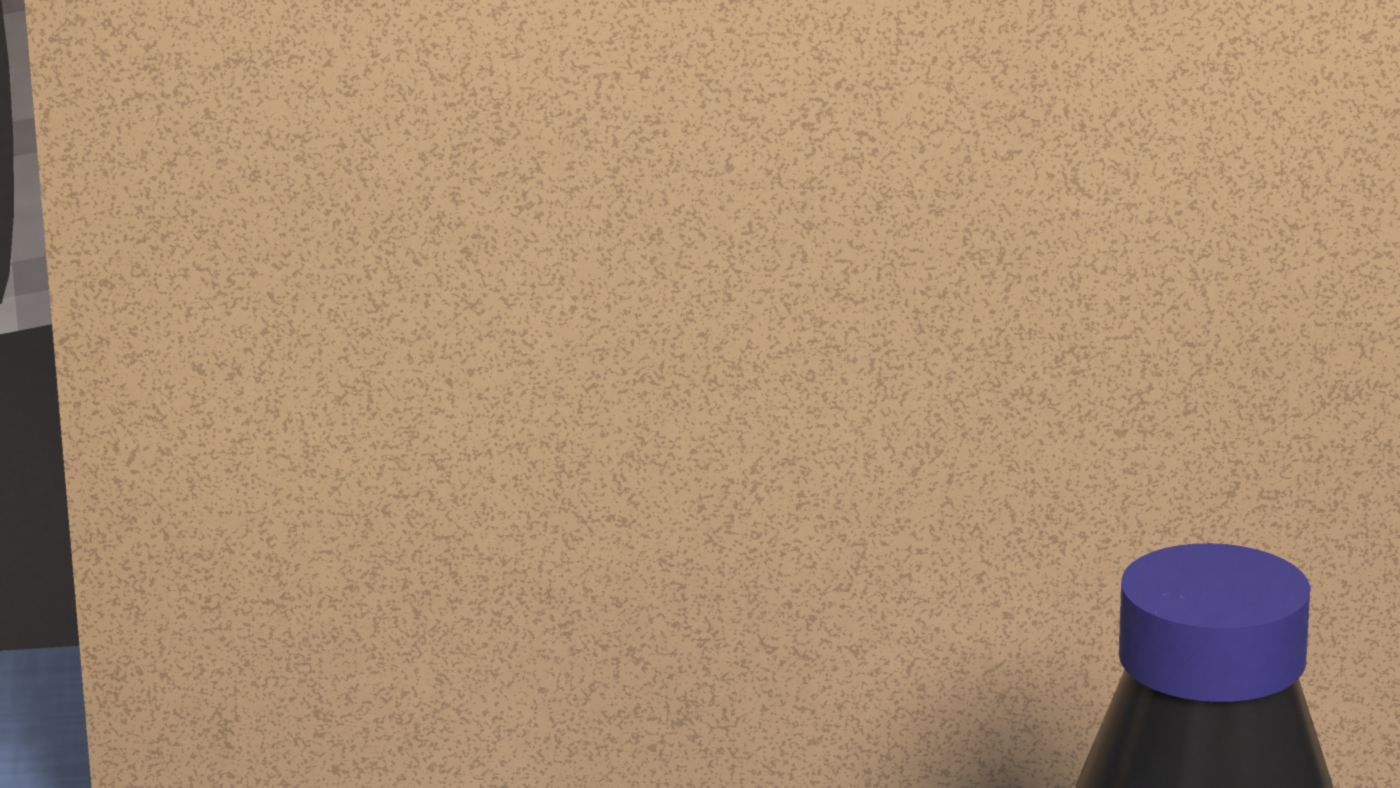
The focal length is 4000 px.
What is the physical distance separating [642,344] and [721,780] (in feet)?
0.31

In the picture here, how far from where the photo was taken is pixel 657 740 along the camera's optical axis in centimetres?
79.2

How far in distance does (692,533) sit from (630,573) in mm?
15

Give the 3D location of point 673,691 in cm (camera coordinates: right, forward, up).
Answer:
(-0.5, 78.7, -5.9)

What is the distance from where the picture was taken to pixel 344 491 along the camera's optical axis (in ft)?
2.52

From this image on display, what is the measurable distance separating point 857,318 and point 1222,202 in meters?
0.07

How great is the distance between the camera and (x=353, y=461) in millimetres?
766

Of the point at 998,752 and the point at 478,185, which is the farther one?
the point at 998,752

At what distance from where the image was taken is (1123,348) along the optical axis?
2.486 feet

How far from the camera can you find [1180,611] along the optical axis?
2.065ft

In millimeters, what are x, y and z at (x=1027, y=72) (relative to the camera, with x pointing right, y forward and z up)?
(60, 735, 59)

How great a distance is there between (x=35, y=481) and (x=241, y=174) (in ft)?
0.83

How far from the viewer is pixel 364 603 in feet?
2.56

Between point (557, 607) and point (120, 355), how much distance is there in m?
0.10

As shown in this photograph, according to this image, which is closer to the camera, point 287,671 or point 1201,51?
point 1201,51

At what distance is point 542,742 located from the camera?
0.79 m

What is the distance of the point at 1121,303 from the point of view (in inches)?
29.68

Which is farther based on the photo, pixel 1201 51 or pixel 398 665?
pixel 398 665

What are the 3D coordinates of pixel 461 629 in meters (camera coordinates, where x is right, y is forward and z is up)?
(-0.047, 0.781, -0.046)

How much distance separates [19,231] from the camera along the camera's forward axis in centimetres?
118.6
